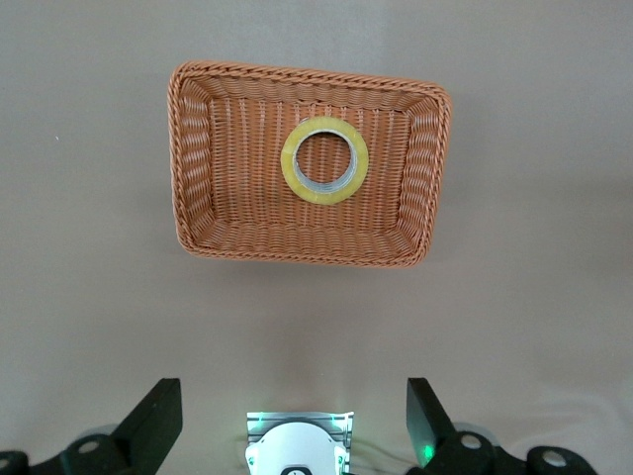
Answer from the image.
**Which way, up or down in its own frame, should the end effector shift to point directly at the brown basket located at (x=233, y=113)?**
You'd move up.

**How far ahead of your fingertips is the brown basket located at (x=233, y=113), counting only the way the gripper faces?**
Still 36.4 cm.

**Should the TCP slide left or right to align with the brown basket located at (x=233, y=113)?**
I'd say left.

